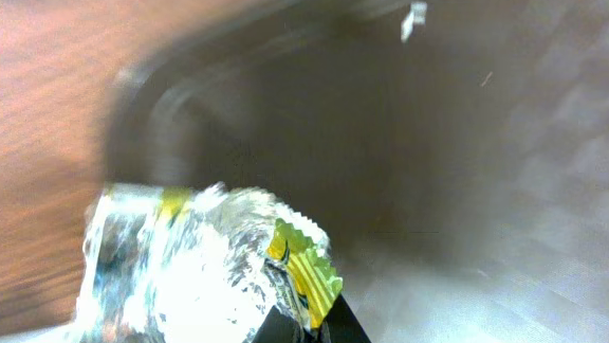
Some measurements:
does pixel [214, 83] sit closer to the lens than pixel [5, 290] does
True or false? true
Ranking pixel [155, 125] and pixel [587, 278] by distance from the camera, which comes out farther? pixel [155, 125]
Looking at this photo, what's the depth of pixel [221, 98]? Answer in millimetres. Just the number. 149
